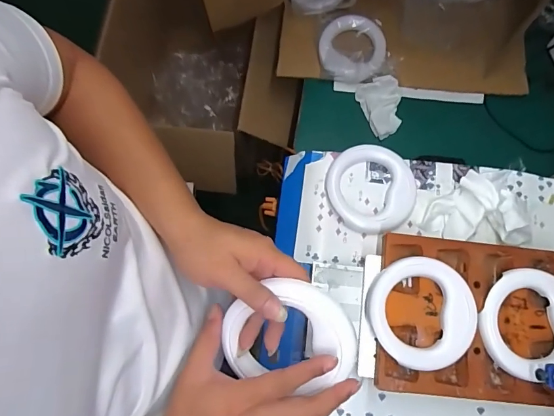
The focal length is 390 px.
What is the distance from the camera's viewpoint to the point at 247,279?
0.360m

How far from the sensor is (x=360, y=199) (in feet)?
1.911

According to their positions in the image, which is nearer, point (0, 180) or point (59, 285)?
point (0, 180)

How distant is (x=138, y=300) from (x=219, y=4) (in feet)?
2.003

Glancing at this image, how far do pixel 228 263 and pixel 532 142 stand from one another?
73.4 centimetres

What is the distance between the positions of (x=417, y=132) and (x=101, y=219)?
2.172 feet

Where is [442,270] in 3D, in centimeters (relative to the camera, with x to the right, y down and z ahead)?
(20.8, 7.8, 48.0)

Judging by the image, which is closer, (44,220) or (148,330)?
(44,220)

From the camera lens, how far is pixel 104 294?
310 mm

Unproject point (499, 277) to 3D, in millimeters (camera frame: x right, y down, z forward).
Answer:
(287, 89, 488)

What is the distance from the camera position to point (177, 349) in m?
0.406

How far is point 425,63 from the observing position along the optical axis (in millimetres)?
814

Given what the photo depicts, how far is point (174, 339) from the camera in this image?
15.93 inches

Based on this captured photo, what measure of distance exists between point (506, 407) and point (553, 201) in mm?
308

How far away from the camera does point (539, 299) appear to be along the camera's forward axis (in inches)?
19.13

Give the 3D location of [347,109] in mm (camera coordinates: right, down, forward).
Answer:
(149, -205, 815)

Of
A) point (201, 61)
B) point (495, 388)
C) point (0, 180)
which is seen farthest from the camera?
point (201, 61)

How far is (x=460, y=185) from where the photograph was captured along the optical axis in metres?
0.568

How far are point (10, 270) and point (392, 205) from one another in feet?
1.501

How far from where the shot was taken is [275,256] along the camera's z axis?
36.6cm

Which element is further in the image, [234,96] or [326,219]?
[234,96]

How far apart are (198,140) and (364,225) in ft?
1.754

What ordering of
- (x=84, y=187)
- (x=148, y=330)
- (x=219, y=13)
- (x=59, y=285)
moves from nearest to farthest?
(x=59, y=285) < (x=84, y=187) < (x=148, y=330) < (x=219, y=13)
